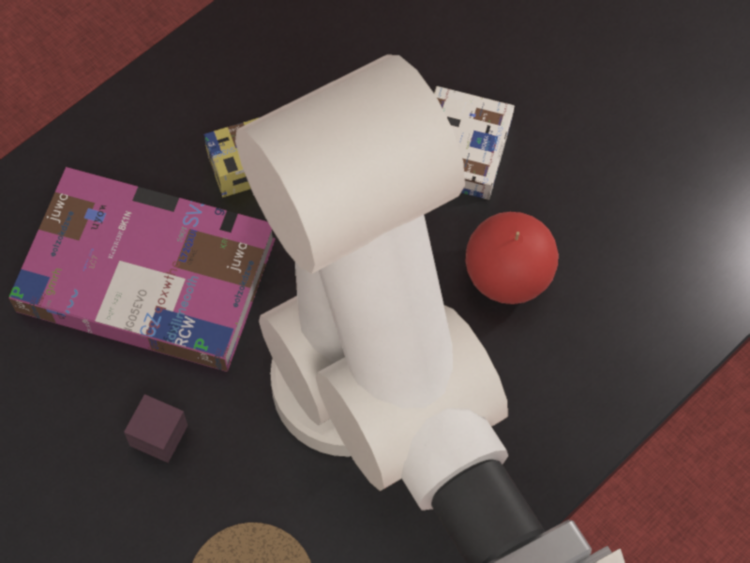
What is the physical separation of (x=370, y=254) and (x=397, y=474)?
0.634 feet

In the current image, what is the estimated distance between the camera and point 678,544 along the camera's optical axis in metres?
2.071

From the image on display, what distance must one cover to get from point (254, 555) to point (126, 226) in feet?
0.964

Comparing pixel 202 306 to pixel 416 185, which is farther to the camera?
pixel 202 306

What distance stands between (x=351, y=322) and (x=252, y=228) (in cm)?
32.0

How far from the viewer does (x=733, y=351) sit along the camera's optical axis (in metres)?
1.186

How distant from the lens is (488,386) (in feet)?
3.156

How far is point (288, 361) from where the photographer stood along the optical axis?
1.046 m

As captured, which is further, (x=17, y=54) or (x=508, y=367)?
(x=17, y=54)

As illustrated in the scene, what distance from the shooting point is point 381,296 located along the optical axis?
0.865 metres

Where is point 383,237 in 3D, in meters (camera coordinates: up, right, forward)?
(0.025, 0.005, 0.830)

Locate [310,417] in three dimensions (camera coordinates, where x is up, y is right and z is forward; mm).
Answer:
(-102, -48, 1076)

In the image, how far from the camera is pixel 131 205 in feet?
3.928

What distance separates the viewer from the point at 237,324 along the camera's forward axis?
115.5 cm

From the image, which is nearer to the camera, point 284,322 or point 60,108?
point 284,322

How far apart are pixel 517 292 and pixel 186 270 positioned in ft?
0.891

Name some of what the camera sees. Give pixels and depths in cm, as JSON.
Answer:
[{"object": "block", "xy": [156, 428], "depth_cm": 111.0}]

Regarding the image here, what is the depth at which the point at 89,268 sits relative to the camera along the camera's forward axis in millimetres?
1172
